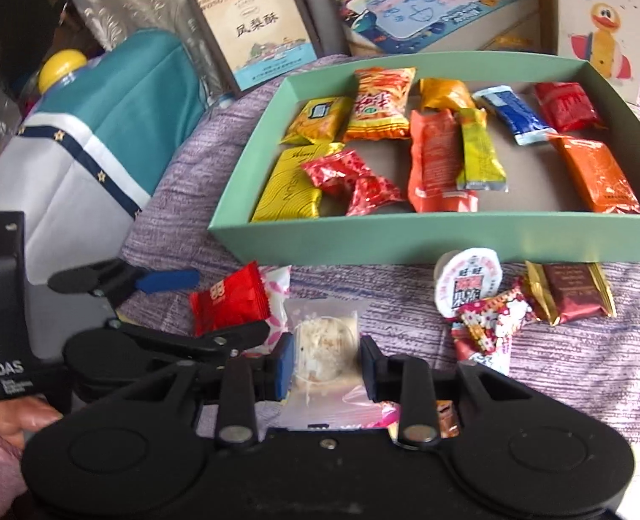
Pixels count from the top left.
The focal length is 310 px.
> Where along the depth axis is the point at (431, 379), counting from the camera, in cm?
8 cm.
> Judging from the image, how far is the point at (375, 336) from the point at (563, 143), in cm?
23 cm.
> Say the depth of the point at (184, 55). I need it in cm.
45 cm.
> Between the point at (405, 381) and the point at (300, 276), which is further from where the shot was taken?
The point at (300, 276).
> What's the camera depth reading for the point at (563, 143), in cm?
20 cm.
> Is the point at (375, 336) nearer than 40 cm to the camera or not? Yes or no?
Yes.
